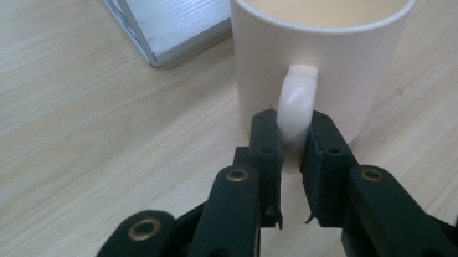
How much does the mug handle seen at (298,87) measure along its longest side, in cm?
3.4
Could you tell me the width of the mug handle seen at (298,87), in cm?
1.1
